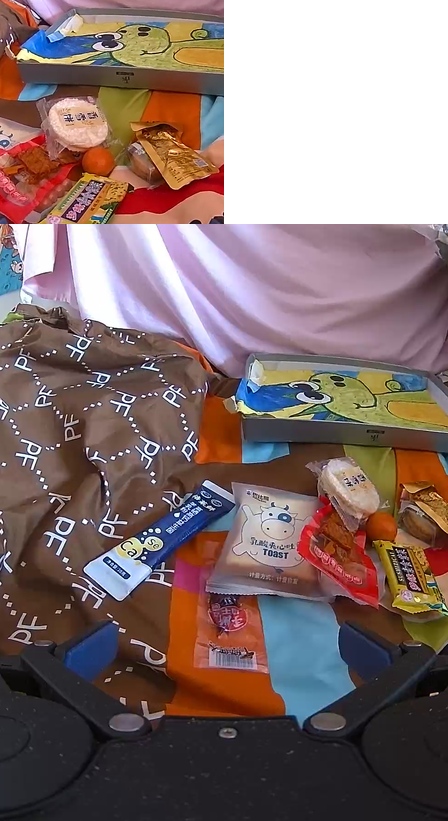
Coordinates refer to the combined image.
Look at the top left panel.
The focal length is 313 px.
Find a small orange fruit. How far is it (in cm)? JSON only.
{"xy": [99, 161], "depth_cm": 34.7}
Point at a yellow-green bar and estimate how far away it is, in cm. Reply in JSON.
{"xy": [82, 213], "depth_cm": 27.9}
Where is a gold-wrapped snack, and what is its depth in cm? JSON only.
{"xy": [172, 156], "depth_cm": 32.8}
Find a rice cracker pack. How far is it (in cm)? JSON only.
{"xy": [78, 125], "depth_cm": 36.5}
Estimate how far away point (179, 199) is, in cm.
29.7
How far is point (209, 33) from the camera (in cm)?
55.1
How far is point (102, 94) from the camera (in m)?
0.429
